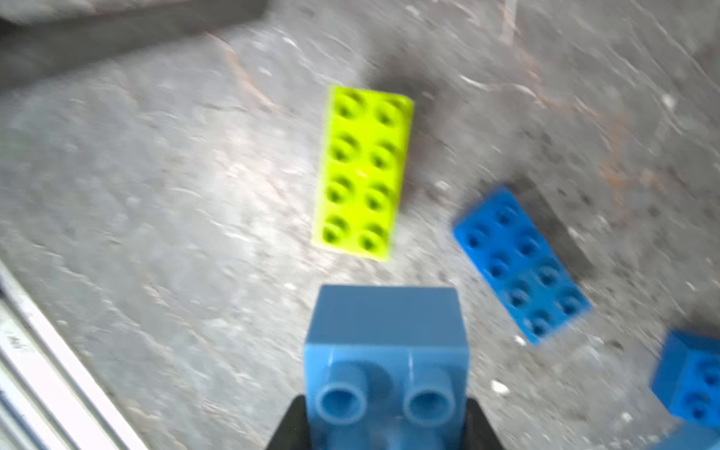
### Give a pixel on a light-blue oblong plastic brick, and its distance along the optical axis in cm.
383,324, 8.6 centimetres

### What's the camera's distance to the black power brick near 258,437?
I can't answer that: there isn't a black power brick in the photo.

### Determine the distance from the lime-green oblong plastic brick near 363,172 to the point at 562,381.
14.8 centimetres

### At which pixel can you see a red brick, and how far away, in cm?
I can't see the red brick here.

